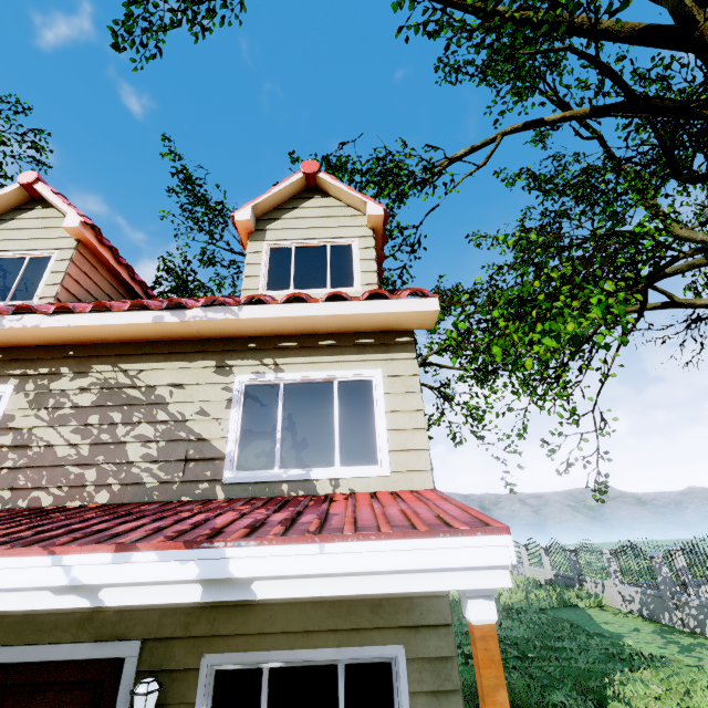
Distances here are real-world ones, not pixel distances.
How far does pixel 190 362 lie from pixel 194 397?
0.55 meters

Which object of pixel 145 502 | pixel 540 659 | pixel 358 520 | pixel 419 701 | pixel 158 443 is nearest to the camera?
pixel 358 520

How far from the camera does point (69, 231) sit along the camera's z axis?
5871 mm

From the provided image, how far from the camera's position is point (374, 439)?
4488mm

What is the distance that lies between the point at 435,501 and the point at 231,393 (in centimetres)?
291

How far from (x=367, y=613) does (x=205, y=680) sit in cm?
166

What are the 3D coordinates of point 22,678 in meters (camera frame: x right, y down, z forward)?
(-3.26, 3.19, 3.48)

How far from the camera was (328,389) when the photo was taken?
15.8ft

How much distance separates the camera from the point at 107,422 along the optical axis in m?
4.57

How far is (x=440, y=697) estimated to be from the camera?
3340mm

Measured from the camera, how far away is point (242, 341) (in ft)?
16.7

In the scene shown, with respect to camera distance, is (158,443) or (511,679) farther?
(511,679)

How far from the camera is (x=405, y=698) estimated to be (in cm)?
333

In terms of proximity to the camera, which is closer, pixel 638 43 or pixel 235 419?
pixel 235 419

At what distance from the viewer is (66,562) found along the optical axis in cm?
211

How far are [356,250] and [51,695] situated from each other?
20.7 feet

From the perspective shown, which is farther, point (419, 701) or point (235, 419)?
point (235, 419)

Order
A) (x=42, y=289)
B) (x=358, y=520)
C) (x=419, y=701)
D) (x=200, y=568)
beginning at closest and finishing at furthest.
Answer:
(x=200, y=568) < (x=358, y=520) < (x=419, y=701) < (x=42, y=289)

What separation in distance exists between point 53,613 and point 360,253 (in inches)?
228

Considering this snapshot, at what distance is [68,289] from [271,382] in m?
3.88

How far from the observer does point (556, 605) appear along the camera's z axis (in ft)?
54.4

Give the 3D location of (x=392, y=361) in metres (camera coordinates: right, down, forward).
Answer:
(0.53, 0.10, 4.93)

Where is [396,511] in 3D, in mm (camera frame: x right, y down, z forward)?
(352, 1303, 2926)
